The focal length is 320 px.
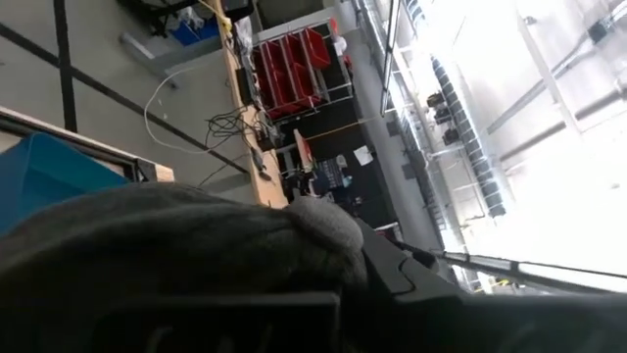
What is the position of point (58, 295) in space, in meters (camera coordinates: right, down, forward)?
(-0.054, 0.024, 0.065)

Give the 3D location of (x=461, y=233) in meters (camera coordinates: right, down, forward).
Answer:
(2.046, 0.761, 4.427)

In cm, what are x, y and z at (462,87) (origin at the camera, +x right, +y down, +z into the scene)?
(183.9, -114.8, 394.6)

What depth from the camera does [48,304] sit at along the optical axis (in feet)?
0.21

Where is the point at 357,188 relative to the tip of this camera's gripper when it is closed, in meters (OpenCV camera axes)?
(0.640, 0.126, 4.918)

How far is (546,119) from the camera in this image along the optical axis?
301.6 centimetres

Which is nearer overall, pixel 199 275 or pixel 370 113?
pixel 199 275

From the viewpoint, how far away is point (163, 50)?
287.4 centimetres

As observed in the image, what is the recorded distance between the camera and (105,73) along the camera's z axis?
208.0cm

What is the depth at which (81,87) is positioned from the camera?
1834mm

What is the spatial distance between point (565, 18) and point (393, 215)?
10.294ft

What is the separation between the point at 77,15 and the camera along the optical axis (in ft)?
6.51

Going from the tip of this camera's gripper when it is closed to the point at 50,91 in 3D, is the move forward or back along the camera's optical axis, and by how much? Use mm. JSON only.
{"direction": "forward", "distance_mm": 1509}

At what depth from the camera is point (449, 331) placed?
0.04 metres

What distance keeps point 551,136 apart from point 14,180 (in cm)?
369.6

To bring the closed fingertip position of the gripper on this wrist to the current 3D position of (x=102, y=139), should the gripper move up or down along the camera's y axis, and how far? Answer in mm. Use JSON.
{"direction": "up", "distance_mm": 256}

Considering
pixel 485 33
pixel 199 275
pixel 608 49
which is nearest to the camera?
pixel 199 275

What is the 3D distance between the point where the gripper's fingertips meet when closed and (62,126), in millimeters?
2028

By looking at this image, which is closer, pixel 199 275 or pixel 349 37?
pixel 199 275

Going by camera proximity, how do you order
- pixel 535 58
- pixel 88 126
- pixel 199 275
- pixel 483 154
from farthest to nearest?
1. pixel 483 154
2. pixel 535 58
3. pixel 88 126
4. pixel 199 275

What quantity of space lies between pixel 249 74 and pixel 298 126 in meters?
3.00

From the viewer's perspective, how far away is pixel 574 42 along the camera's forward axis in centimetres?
242.7

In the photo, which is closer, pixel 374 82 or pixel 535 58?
pixel 535 58

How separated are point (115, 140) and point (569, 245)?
3.86 metres

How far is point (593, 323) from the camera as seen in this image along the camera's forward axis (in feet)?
0.12

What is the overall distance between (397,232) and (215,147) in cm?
293.7

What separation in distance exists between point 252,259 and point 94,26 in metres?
2.73
